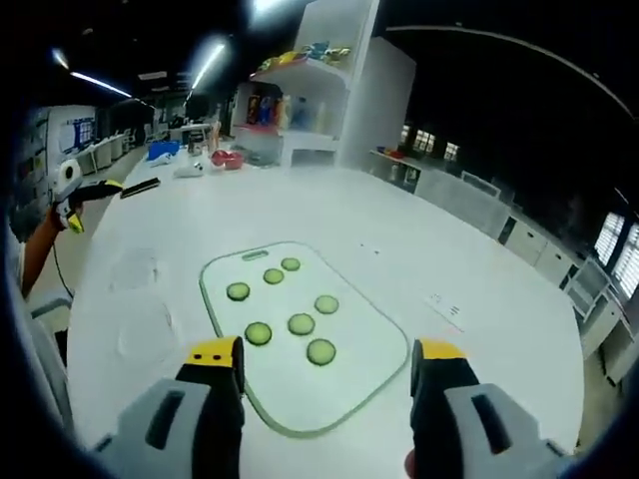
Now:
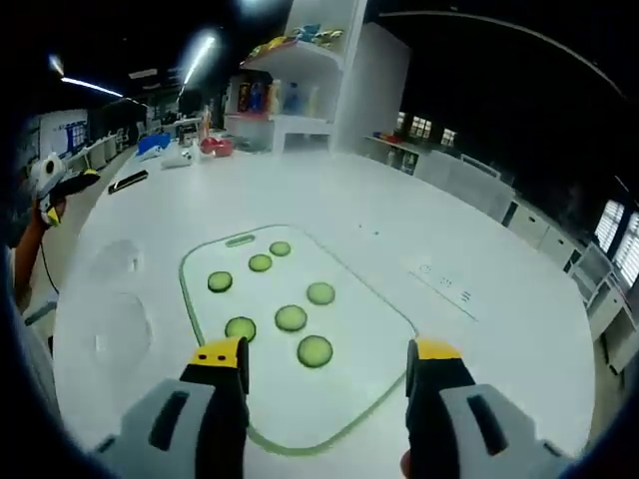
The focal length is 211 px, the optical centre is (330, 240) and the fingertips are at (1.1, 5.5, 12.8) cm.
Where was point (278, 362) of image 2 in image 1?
[289, 360]
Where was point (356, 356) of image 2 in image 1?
[357, 356]
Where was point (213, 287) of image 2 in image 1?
[232, 296]
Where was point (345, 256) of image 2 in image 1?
[349, 273]
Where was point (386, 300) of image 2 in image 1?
[383, 312]
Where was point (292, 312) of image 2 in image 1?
[302, 319]
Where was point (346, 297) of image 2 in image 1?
[349, 308]
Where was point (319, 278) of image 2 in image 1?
[325, 292]
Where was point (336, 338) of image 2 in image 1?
[339, 342]
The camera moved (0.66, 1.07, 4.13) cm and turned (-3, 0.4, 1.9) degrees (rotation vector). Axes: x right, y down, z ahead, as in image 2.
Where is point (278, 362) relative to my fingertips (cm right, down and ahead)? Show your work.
In image 1: (289, 360)
Lens distortion: too large to triangulate
Estimated depth ≈ 16.1 cm
Right of the camera ≈ -4.7 cm
Down from the camera ≈ 11.0 cm
Offset = (right, down, depth) − fingertips = (-4.7, 11.0, 16.1) − (1.1, 5.5, 12.8) = (-5.8, 5.5, 3.3) cm
Would closing now pinch that exact spot? no
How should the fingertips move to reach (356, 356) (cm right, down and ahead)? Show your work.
In image 1: (357, 356)
Lens distortion: too large to triangulate
Estimated depth ≈ 17.9 cm
Right of the camera ≈ 2.5 cm
Down from the camera ≈ 11.2 cm
Offset = (right, down, depth) − fingertips = (2.5, 11.2, 17.9) − (1.1, 5.5, 12.8) = (1.4, 5.7, 5.1) cm
Would closing now pinch that exact spot? no
